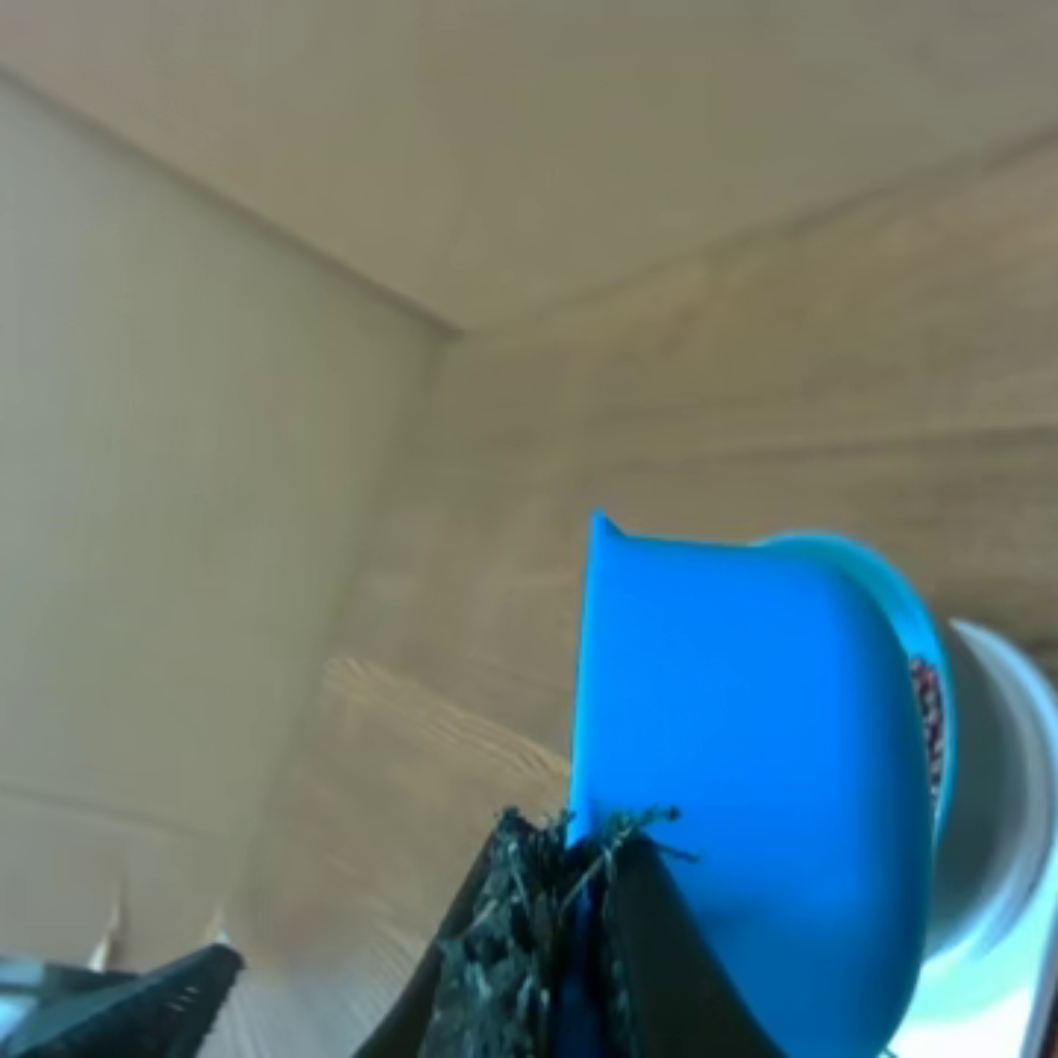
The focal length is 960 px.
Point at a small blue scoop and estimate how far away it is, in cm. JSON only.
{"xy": [745, 721], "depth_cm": 11.8}
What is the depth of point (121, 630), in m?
1.011
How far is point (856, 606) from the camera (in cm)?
13.8
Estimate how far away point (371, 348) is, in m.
1.096
